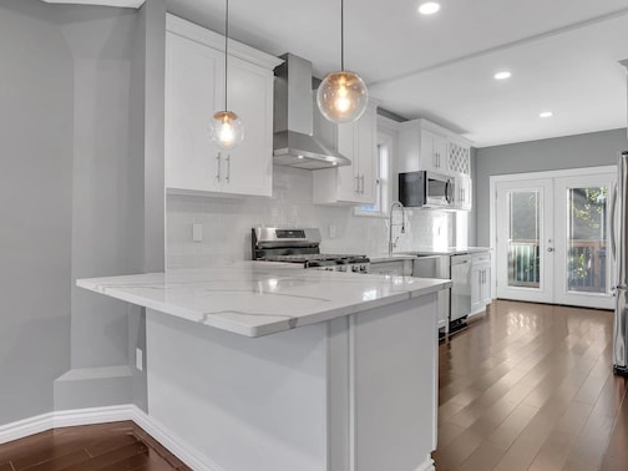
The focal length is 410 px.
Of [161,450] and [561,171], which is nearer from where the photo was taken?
[161,450]

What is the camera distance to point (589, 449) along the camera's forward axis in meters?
2.07

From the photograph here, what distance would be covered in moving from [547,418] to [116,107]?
325 centimetres

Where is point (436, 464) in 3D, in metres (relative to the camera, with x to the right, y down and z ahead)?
(0.59, 1.10, 1.97)

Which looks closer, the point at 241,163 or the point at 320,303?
the point at 320,303

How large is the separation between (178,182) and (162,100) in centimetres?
51

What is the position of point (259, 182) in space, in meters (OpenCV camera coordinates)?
(-0.41, -0.41, 3.14)

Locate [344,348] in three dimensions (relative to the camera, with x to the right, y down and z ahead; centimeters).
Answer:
(11, 39, 141)

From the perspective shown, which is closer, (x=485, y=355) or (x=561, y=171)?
(x=485, y=355)

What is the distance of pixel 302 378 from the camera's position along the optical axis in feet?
4.73

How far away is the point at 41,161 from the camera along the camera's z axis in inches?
94.1

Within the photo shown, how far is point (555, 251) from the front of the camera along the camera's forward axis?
6288 mm

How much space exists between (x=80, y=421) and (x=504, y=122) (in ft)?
18.4

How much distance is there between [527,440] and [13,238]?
3.01 meters

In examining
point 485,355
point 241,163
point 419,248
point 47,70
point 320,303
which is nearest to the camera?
point 320,303

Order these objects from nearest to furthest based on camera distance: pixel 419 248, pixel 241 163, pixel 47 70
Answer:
pixel 47 70 → pixel 241 163 → pixel 419 248

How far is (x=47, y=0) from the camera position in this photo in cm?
237

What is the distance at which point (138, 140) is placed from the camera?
8.18 feet

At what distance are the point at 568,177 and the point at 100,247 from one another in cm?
640

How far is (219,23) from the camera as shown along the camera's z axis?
298 centimetres

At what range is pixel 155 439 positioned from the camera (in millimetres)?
2262

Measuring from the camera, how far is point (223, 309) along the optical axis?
1.20 metres

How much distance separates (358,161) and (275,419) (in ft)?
9.88
